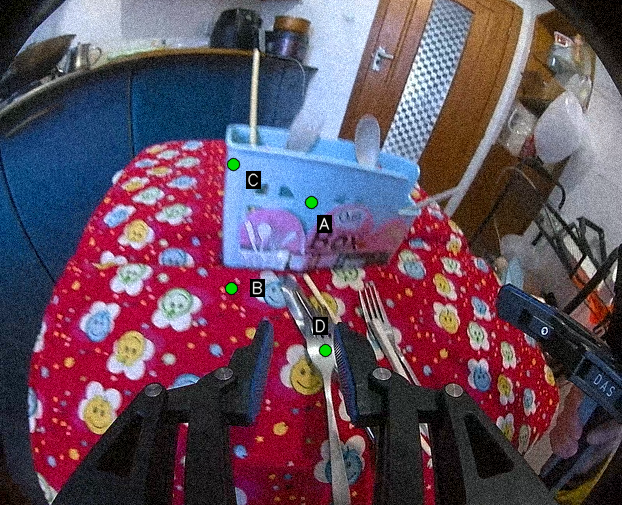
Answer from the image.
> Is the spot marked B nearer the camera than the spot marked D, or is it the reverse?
spot marked D
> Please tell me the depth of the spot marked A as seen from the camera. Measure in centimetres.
17.6
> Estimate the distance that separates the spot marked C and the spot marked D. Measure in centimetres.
14.6
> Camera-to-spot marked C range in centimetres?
14.8
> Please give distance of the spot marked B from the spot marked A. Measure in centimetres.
9.5
